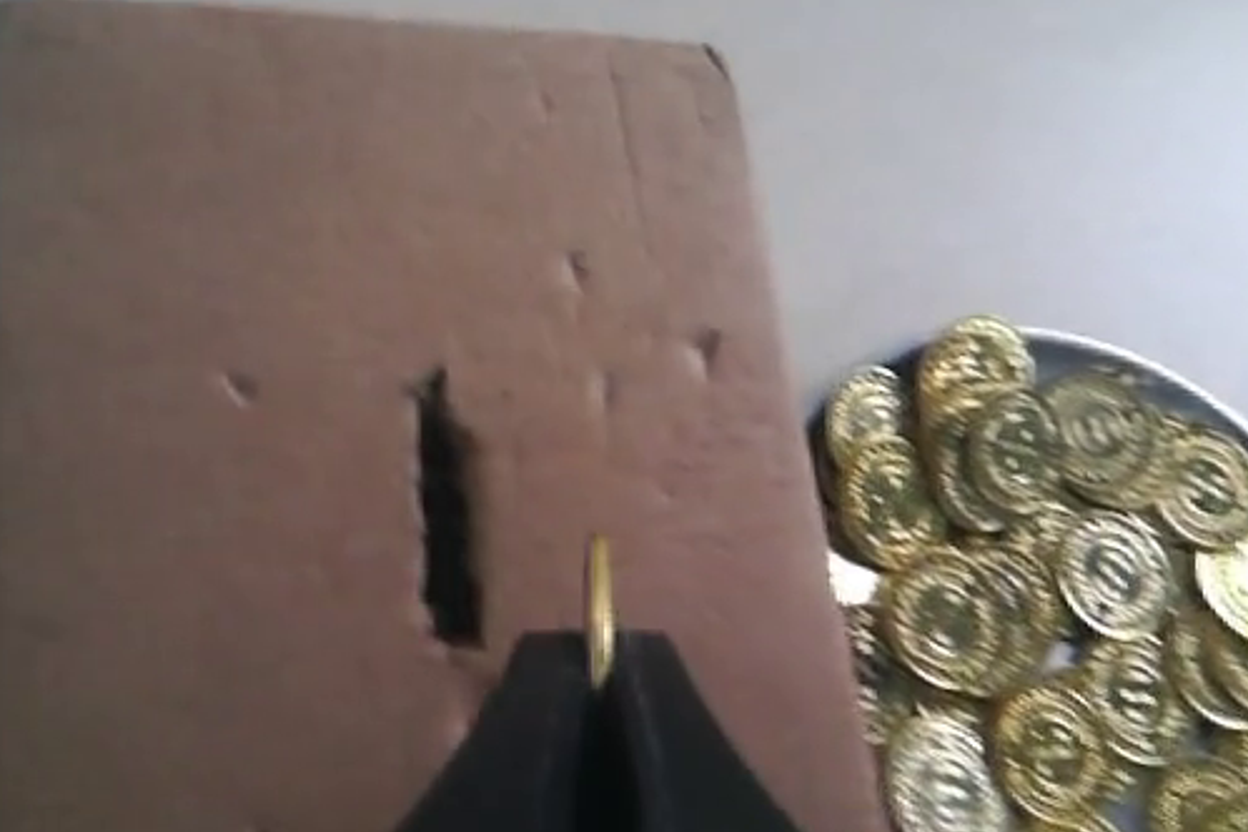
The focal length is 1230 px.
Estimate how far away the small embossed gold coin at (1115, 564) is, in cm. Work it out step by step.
Actual size ≈ 3.4 cm
Edge pixels: (1115, 514), (1115, 637)
Apparent size = 637 − 514 = 123 px
Distance = focal length × actual size / apparent size = 1230 × 3.4 / 123 = 34.0 cm
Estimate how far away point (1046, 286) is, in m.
0.379
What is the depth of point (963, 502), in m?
0.330
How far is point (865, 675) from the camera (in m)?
0.311
